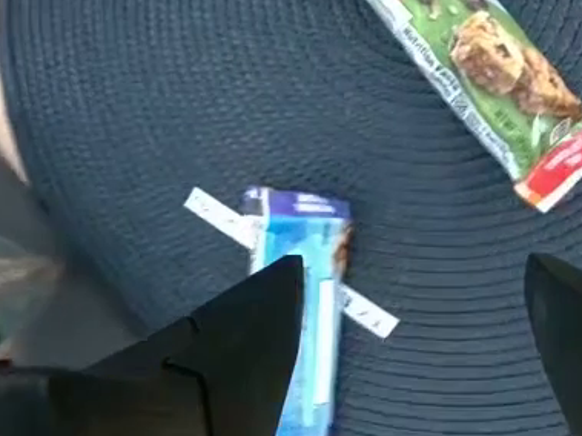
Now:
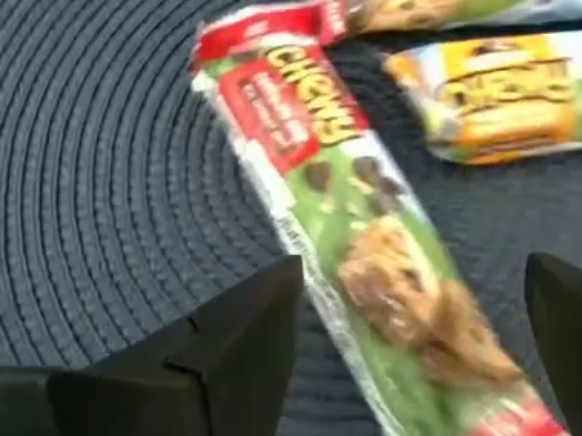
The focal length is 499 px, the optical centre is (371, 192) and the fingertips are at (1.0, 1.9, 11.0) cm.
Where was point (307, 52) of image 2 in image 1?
out of view
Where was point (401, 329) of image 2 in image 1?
[501, 85]
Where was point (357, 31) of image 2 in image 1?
out of view
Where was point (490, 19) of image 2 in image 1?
out of view
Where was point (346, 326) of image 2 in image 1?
[461, 92]
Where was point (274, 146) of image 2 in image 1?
out of view
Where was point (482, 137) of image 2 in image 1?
out of view
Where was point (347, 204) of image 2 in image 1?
[450, 8]
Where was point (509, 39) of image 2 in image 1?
out of view
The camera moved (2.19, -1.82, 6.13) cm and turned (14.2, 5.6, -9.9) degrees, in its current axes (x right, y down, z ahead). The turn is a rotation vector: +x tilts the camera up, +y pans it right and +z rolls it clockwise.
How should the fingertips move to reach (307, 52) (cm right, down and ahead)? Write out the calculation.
In image 1: out of view, so can't triangulate
Depth ~ 13.5 cm
Right of the camera = (x - centre x) * depth / focal length = (307 - 371) * 13.5 / 499 = -1.7 cm
Down from the camera = (y - centre y) * depth / focal length = (52 - 192) * 13.5 / 499 = -3.8 cm
From the fingertips = (right, down, depth) - fingertips = (-1.7, -3.8, 13.5) - (1.0, 1.9, 11.0) = (-2.7, -5.7, 2.5) cm
Between the fingers? no
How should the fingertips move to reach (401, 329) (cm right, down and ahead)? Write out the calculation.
In image 1: (501, 85)
Lens distortion: small
Corrected for the turn = (501, 85) rotated by (-14.2, -5.6, 9.9) degrees = (454, 229)
Shift in y = 229 - 329 = -100 px
Pixels from centre = 229 - 192 = 37 px
Depth = (focal length * move down - pixels from centre * move ahead) / shift = (499 * (-1.82) - 37 * 6.13) / (-100) = (-908.18 - 226.81) / (-100) = -1134.99 / (-100) = 11.3 cm
Right of the camera = (x - centre x) * depth / focal length = (401 - 371) * 11.3 / 499 = 0.7 cm
Down from the camera = (y - centre y) * depth / focal length = (329 - 192) * 11.3 / 499 = 3.1 cm
From the fingertips = (right, down, depth) - fingertips = (0.7, 3.1, 11.3) - (1.0, 1.9, 11.0) = (-0.3, 1.2, 0.3) cm
Between the fingers? maybe
